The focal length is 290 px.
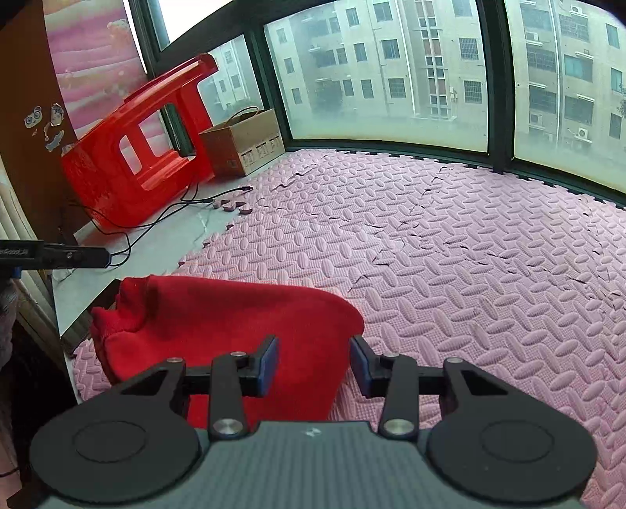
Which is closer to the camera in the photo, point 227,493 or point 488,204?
point 227,493

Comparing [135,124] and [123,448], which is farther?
[135,124]

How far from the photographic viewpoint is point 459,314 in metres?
0.252

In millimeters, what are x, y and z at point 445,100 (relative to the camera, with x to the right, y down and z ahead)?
(283, -360, 491)

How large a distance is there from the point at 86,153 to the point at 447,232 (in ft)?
2.426

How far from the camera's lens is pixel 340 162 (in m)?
0.608

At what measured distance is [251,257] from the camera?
1.318 feet

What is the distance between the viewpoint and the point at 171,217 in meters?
0.618

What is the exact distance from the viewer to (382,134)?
2.117ft

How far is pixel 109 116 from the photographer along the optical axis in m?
0.516

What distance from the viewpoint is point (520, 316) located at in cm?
22.8

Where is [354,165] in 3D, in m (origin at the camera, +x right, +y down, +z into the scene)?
(0.088, -0.221, 0.576)

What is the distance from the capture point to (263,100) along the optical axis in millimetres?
726

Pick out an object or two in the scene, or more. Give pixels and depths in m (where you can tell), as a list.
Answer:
- red sweater (235, 325)
- pink foam mat (450, 255): 0.320 m

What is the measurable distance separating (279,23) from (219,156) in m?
0.417

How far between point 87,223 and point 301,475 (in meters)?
1.141

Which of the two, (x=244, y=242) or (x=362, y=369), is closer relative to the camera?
(x=362, y=369)

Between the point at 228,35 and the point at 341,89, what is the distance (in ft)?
1.343
